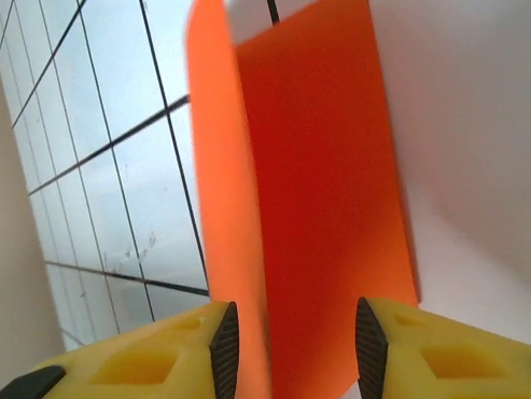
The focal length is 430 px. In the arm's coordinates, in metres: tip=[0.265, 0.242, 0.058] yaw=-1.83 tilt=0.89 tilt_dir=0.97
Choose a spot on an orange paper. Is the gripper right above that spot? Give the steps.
Orange paper: pixel (302, 208)
Where the gripper would land: (419, 260)
Gap right in the picture ≈ -0.042 m
Gap up in the picture ≈ 0.007 m
Picture right, in the arm's axes = (cos(yaw), sin(yaw)) = (cos(-1.83), sin(-1.83)) = (-0.256, -0.967)
Picture up, in the arm's axes = (-sin(yaw), cos(yaw)) = (0.967, -0.256)
Move = gap right * picture right + gap up * picture up = -0.042 * (-0.256, -0.967) + 0.007 * (0.967, -0.256) = (0.018, 0.039) m
New position = tip + move = (0.265, 0.242) + (0.018, 0.039) = (0.283, 0.281) m
Distance to move = sqrt(0.018^2 + 0.039^2) = 0.043 m
Lined up (within 0.02 m)? 0.043 >= 0.02, so no
